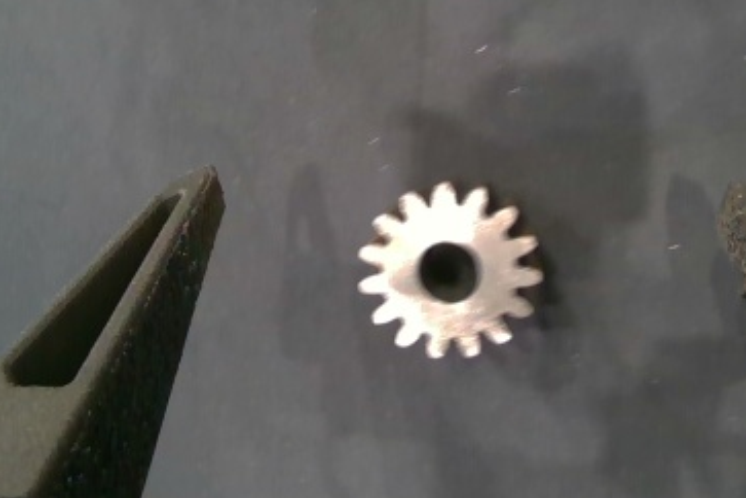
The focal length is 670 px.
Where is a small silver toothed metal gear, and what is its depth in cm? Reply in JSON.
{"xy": [444, 254], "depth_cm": 16.7}
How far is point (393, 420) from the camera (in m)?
0.19
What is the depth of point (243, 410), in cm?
19.5
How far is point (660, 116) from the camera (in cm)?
16.9
